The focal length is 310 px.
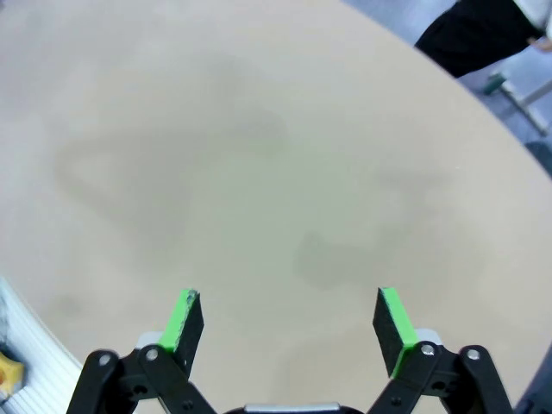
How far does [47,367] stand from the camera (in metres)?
0.293

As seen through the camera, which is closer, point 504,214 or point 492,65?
point 504,214

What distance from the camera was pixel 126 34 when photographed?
340 millimetres

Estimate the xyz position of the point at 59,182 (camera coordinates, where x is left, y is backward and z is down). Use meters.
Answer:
(0.271, -0.318, -0.037)

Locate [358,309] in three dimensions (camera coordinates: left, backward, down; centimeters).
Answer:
(-8.5, -31.1, 10.3)

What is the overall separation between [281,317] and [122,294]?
0.583 ft

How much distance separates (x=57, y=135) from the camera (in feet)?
1.061

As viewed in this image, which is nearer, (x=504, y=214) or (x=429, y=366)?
(x=429, y=366)

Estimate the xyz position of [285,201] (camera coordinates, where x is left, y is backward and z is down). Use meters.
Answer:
(-0.008, -0.322, -0.011)

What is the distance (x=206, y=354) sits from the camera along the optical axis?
0.303m

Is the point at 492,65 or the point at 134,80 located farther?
the point at 492,65

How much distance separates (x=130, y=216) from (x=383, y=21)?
1.591 metres

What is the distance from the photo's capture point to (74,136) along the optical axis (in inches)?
12.75

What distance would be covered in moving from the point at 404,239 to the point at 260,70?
251 mm

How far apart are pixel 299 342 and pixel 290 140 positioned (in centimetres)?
21.6

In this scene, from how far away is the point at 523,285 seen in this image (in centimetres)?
31.6

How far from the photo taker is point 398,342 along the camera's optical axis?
103 millimetres

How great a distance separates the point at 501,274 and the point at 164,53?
1.667 ft

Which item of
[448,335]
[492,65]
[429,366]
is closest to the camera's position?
[429,366]

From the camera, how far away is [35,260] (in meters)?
0.308

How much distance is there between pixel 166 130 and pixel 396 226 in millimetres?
276

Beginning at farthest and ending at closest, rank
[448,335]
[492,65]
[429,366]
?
[492,65] → [448,335] → [429,366]

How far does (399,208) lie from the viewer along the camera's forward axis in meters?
0.324
